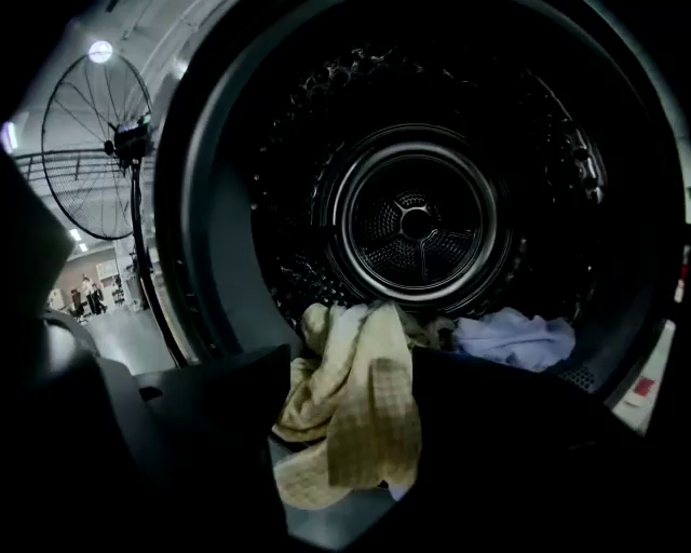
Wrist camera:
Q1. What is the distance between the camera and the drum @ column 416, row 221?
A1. 473 mm.

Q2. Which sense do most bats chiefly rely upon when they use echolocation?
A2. Hearing.

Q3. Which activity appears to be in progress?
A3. Loading or unloading a laundry machine.

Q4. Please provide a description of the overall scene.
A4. A gripper is positioned at the round opening of a machine with a dark, perforated metal interior. A yellowish checked cloth lies between its dark jaws, and a pale bluish-purple cloth rests nearby. A large fan on a stand and a bright room with overhead lights are visible on the left.

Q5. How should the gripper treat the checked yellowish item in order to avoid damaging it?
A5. Hold it firmly without tugging.

